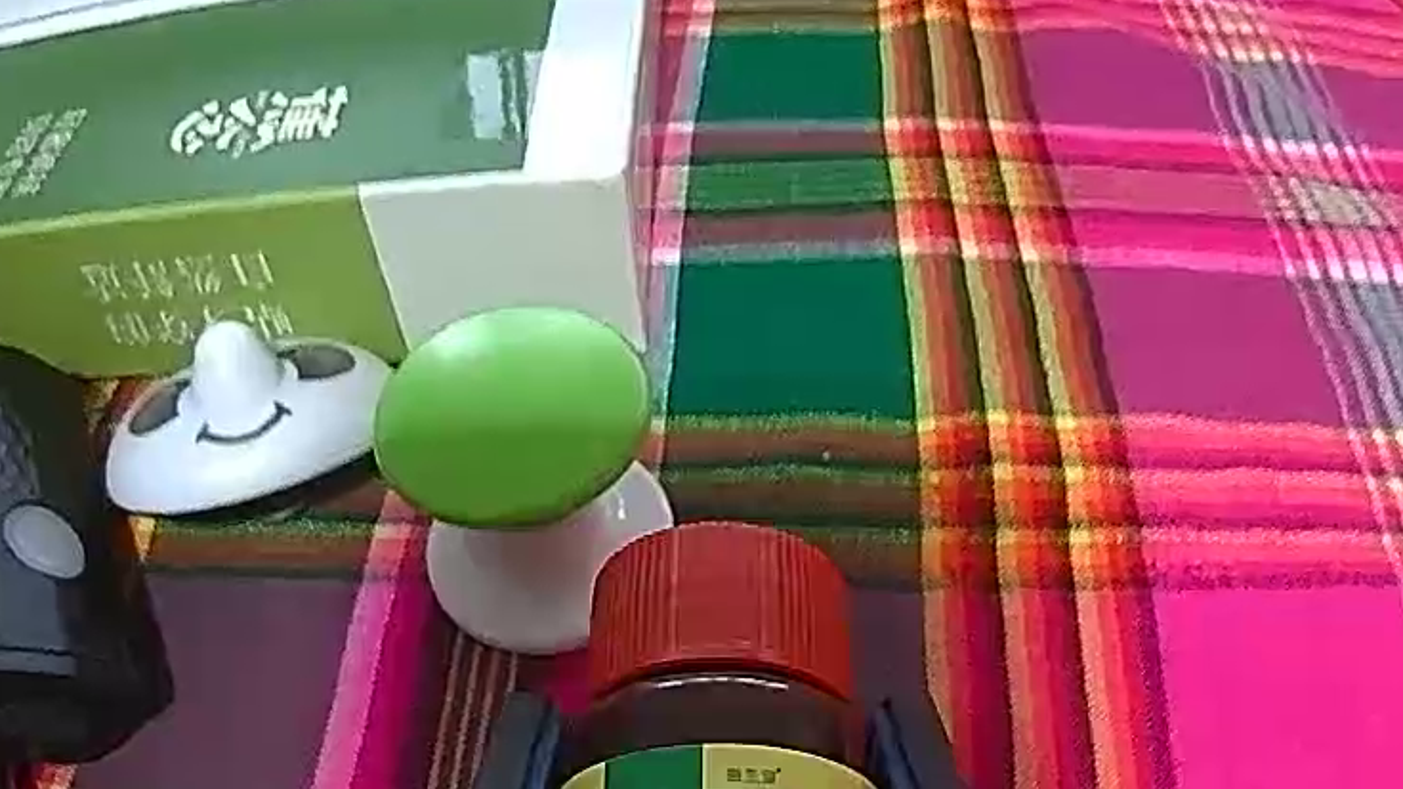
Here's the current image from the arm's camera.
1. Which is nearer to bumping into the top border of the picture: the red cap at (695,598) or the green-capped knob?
the green-capped knob
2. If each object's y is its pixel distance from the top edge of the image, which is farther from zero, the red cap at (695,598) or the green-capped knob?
the red cap
